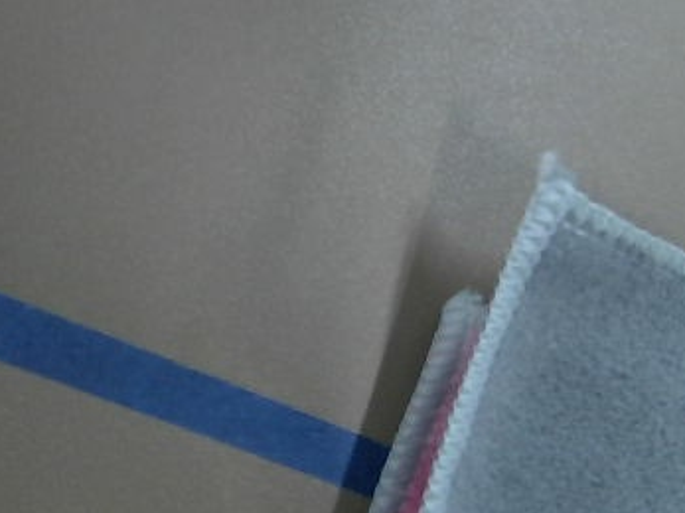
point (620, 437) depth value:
189 millimeters
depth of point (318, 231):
170 millimeters
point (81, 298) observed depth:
153 millimeters
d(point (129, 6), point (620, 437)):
127 millimeters
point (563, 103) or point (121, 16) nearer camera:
point (121, 16)
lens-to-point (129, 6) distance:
159 millimeters
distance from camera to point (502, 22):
188 millimeters
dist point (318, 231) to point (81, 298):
45 millimeters
